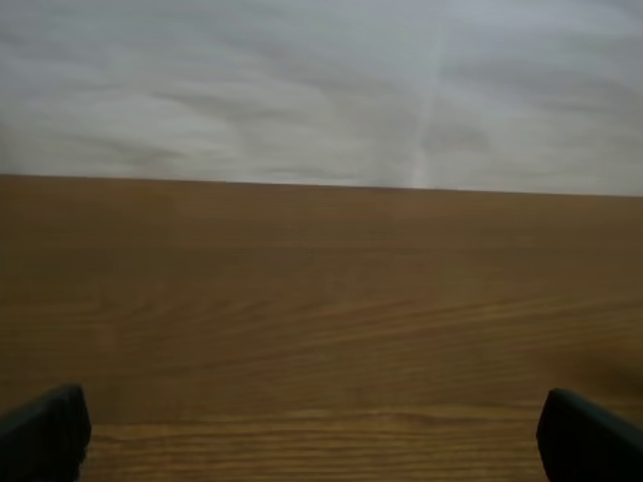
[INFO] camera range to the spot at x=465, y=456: 29.4 cm
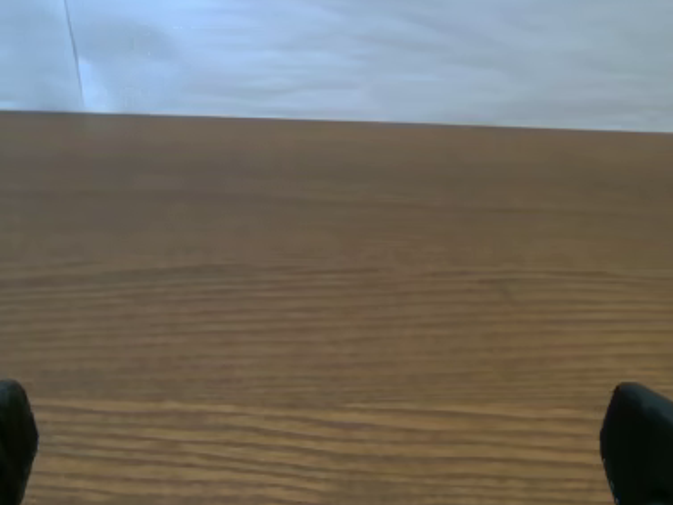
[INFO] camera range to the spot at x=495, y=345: 36.3 cm
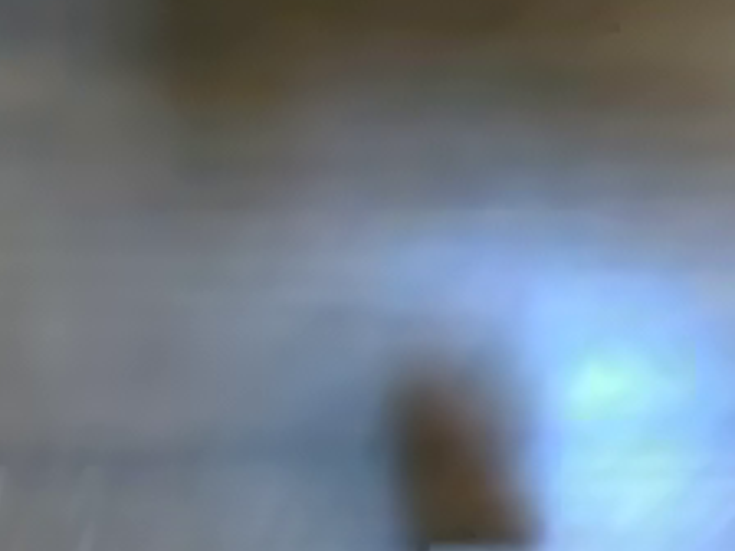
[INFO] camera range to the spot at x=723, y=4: 18.8 cm
